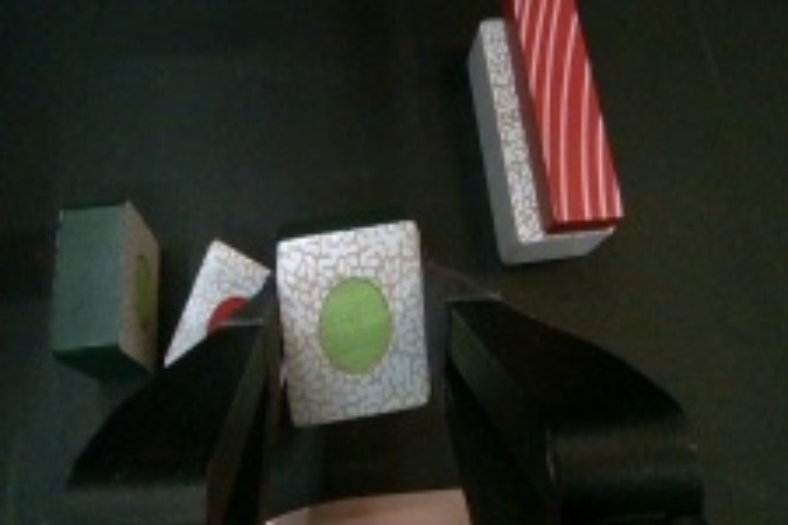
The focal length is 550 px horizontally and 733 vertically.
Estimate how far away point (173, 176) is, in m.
0.210
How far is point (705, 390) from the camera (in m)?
0.198
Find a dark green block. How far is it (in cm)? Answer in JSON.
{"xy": [103, 288], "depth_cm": 16.2}
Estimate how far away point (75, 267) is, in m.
0.163
